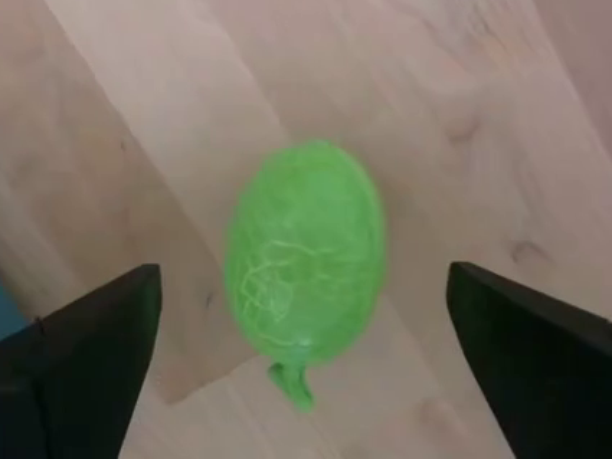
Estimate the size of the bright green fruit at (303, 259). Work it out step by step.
Physical size ≈ 5.8 cm
Edge pixels: (249, 341), (364, 169)
Size in the image = sqrt((364 - 249)^2 + (341 - 169)^2) = 207 px
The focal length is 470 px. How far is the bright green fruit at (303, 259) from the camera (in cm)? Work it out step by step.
Depth = focal length * physical size / size in the image = 470 * 5.8 / 207 = 13.2 cm
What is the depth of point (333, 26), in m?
0.157
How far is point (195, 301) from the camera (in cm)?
17.4
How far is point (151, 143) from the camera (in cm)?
16.4
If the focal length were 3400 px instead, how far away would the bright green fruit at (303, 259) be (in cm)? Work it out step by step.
Depth = focal length * physical size / size in the image = 3400 * 5.8 / 207 = 95.3 cm
